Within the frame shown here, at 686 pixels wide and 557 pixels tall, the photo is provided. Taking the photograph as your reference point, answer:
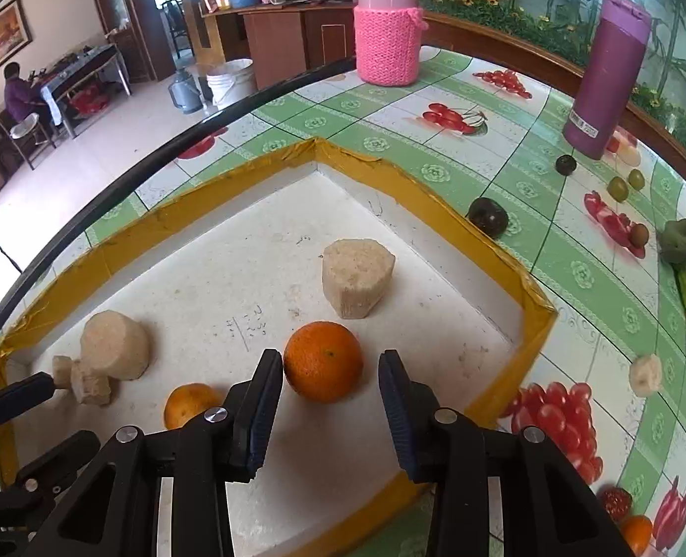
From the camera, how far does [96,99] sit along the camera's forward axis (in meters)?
2.281

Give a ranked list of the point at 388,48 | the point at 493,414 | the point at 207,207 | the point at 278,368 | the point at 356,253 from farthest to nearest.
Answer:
the point at 388,48 > the point at 207,207 > the point at 356,253 > the point at 278,368 > the point at 493,414

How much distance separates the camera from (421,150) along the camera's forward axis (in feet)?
0.775

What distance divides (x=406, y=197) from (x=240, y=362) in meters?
0.123

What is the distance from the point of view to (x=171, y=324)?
6.12 inches

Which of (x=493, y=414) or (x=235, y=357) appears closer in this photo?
(x=493, y=414)

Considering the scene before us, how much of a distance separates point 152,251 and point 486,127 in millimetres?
321

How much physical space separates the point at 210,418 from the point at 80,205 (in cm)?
216.4

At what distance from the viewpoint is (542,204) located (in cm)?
20.5

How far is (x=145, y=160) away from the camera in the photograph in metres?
0.234

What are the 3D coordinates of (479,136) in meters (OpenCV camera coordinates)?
(0.135, -0.138, 0.254)

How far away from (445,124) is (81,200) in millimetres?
2181

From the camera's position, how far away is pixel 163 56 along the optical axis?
2345mm

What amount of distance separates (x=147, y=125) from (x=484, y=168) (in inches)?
101.31

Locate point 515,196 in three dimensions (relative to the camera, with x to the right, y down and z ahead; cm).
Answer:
(13.8, -6.5, 20.8)

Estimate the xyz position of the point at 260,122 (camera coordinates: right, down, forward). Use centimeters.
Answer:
(-8.0, -15.6, 26.7)

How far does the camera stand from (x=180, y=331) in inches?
6.03

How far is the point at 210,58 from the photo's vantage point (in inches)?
61.05

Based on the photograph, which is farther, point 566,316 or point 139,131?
point 139,131

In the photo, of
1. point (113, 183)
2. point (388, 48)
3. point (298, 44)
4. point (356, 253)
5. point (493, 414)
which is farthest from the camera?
point (298, 44)

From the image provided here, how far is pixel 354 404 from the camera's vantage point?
0.439 feet

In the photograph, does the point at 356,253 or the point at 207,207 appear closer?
the point at 356,253
